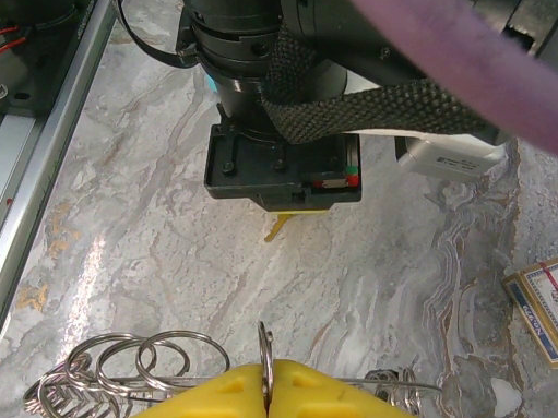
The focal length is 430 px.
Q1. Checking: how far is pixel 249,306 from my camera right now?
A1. roughly 25.3 cm

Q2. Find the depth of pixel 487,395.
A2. roughly 24.6 cm

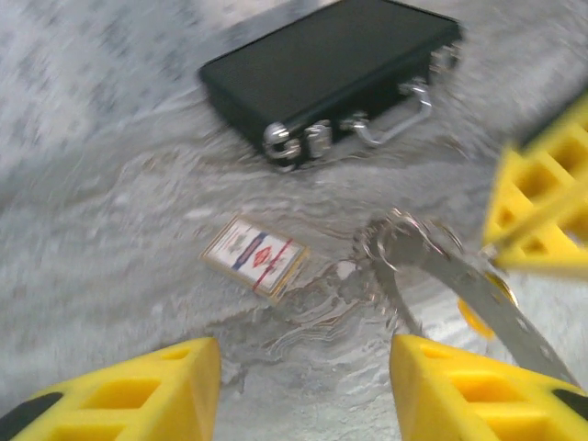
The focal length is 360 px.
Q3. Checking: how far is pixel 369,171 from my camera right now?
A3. roughly 40.0 cm

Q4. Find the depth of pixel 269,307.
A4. roughly 31.7 cm

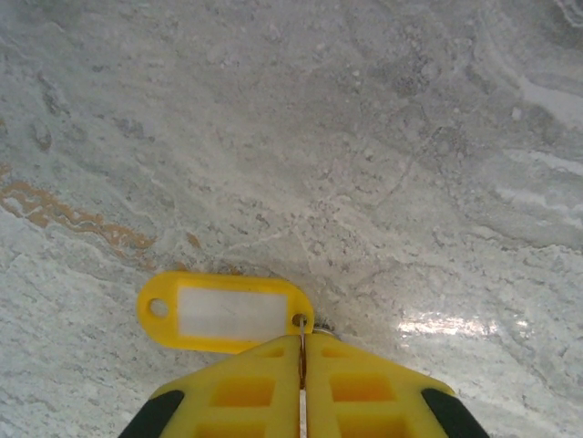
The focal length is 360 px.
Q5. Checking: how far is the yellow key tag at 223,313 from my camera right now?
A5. roughly 9.9 cm

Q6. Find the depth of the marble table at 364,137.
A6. roughly 9.0 cm

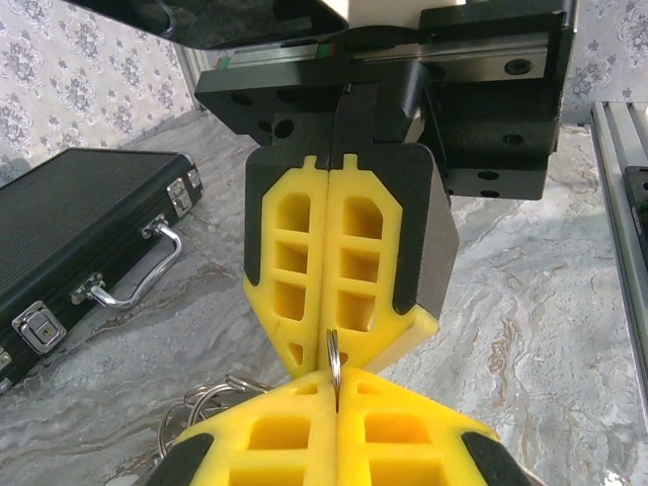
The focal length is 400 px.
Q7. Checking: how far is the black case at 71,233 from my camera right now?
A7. roughly 35.9 cm

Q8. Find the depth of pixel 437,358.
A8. roughly 28.7 cm

